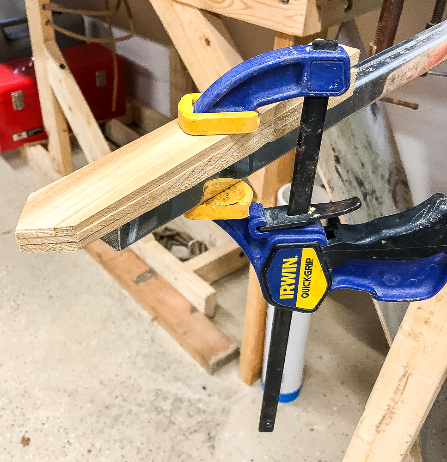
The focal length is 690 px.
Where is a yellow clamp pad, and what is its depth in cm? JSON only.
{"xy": [214, 119], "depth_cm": 42.4}
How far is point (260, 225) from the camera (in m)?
0.459
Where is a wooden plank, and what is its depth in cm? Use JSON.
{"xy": [140, 178], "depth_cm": 41.2}
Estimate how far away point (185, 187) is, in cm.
42.6
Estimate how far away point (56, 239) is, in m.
0.398
